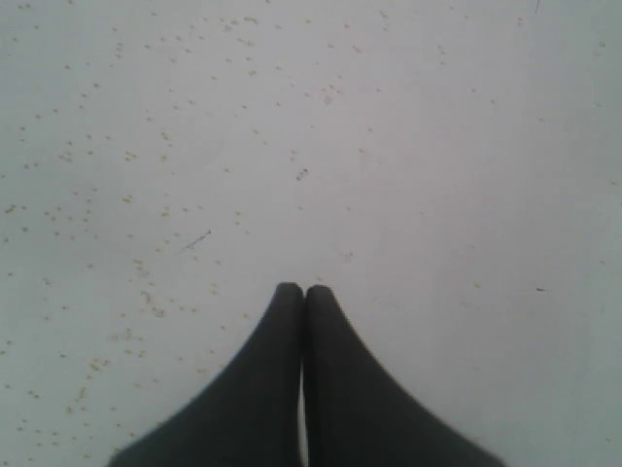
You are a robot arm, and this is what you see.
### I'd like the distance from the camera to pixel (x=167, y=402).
Roughly 24.6 centimeters

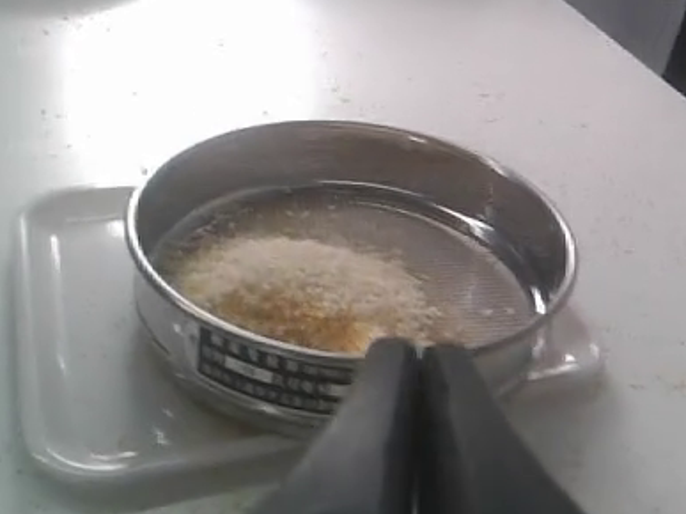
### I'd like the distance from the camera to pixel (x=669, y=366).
Roughly 44.7 centimeters

